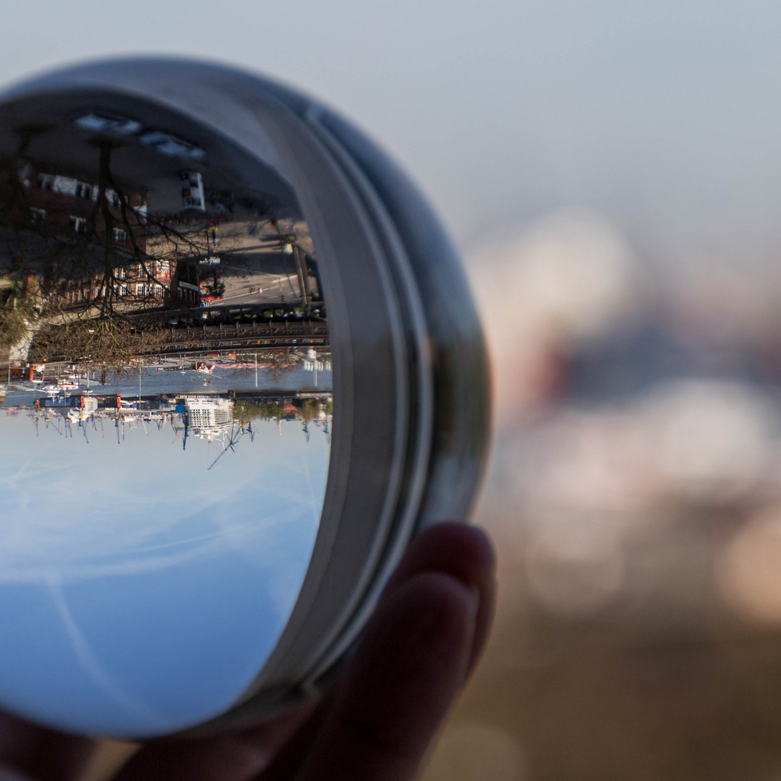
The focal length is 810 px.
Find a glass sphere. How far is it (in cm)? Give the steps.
Pixel: (97, 398)
Edges: (55, 75), (144, 735)
Apparent size = sqrt((144 - 55)^2 + (735 - 75)^2) = 666 px
True size: about 7.8 cm
Depth = focal length * true size / apparent size = 810 * 7.8 / 666 = 9.5 cm
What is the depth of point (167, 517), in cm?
9.0
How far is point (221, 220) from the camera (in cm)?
9.4
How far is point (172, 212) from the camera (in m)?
0.094
